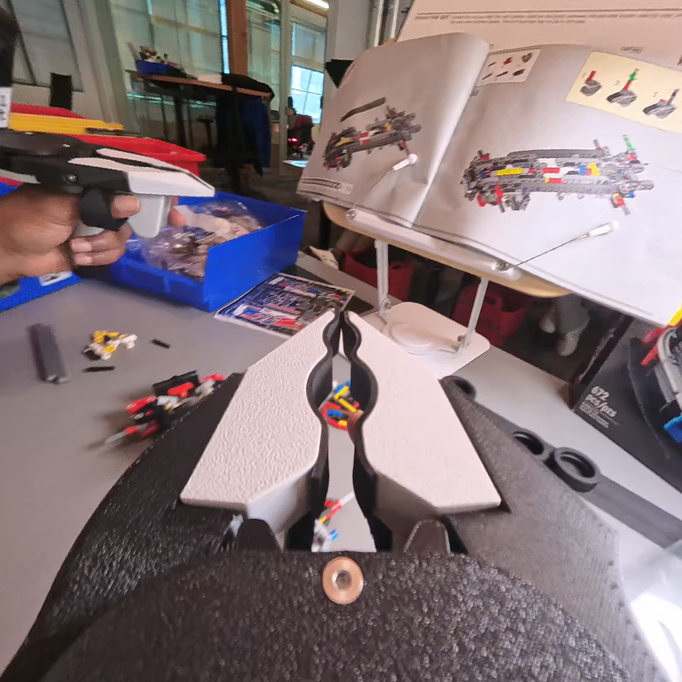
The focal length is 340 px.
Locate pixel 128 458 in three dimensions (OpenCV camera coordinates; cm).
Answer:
(-18.0, 10.1, 28.7)

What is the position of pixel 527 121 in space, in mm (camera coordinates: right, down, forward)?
(173, -204, 316)

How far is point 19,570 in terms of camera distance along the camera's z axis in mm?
213

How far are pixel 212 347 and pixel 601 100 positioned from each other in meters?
0.465

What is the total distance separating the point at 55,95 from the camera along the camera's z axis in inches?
140.80

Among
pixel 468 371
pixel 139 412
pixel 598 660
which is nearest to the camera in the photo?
pixel 598 660

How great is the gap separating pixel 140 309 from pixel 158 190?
0.256 metres

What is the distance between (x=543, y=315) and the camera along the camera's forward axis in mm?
1940

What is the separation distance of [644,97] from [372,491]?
0.399 meters

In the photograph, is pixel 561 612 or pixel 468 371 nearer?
pixel 561 612

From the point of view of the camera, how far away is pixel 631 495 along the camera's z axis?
319mm

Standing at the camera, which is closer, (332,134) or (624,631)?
(624,631)

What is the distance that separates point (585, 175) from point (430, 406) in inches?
12.97

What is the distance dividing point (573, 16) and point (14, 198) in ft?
1.708

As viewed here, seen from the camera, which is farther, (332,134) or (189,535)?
(332,134)

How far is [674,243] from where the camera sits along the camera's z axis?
0.275 metres

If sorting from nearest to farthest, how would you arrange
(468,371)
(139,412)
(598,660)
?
(598,660) → (139,412) → (468,371)

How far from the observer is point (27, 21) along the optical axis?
4763mm

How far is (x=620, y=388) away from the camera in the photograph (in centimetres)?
36.2

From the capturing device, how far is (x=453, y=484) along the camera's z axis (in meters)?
0.067

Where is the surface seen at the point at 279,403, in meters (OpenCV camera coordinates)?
(-0.016, 0.016, 0.086)

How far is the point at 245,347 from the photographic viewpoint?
1.441 feet

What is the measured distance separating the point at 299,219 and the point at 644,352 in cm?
54.0
